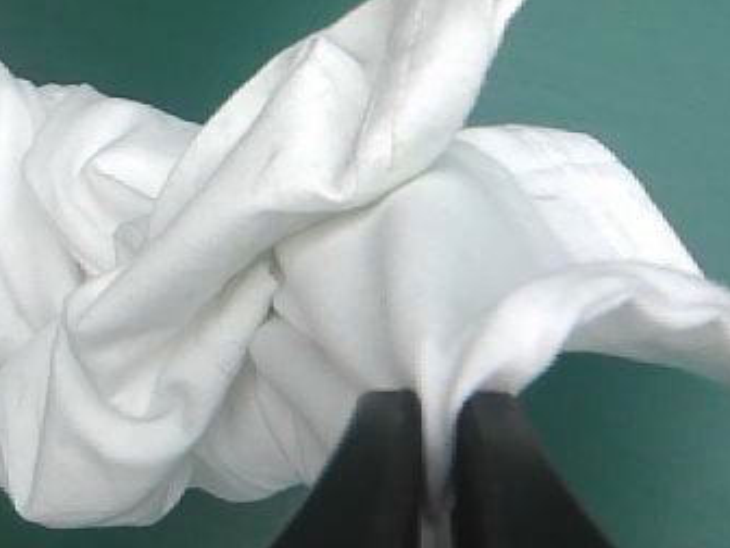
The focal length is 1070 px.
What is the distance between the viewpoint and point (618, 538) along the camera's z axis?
1.088 ft

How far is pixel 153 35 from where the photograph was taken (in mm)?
367

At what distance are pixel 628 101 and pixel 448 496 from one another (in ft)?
0.828

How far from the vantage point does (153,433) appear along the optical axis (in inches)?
9.20

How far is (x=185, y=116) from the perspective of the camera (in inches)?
14.33

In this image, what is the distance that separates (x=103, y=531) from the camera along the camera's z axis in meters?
0.358

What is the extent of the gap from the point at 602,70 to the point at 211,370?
18.1 cm

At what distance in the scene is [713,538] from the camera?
327mm

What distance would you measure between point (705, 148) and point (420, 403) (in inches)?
9.67

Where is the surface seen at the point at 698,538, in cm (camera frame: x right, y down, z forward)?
(10.1, 7.9, 32.8)

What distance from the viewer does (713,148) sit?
13.12 inches

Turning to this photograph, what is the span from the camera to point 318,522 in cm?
9.2

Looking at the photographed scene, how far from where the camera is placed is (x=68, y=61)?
1.220ft

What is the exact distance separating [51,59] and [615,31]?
0.192m

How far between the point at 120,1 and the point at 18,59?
1.60 inches

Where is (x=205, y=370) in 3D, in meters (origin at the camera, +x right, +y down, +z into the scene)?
(-0.032, 0.019, 0.223)

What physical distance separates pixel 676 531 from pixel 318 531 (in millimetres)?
264

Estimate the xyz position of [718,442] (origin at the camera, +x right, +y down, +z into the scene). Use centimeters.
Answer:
(10.8, 5.1, 32.8)
